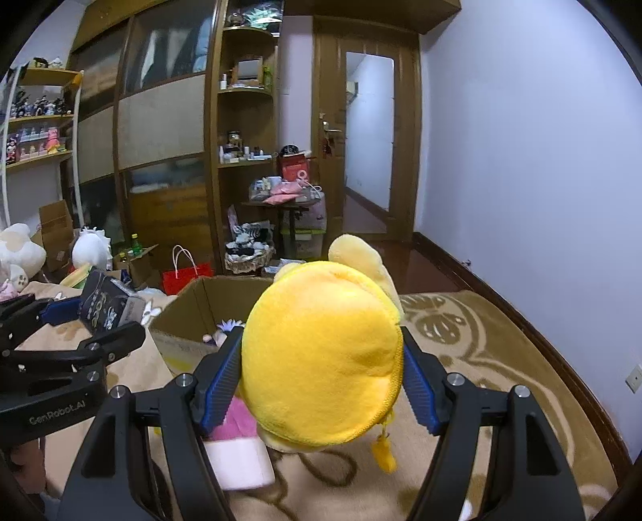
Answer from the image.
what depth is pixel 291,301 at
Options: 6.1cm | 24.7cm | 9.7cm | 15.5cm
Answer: 9.7cm
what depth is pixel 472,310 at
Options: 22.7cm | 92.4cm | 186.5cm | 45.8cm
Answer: 45.8cm
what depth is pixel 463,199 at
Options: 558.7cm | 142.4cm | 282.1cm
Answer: 142.4cm
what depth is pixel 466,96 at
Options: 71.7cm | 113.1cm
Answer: 113.1cm
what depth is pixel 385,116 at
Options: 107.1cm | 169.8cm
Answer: 169.8cm
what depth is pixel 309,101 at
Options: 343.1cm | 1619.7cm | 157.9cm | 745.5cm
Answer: 157.9cm
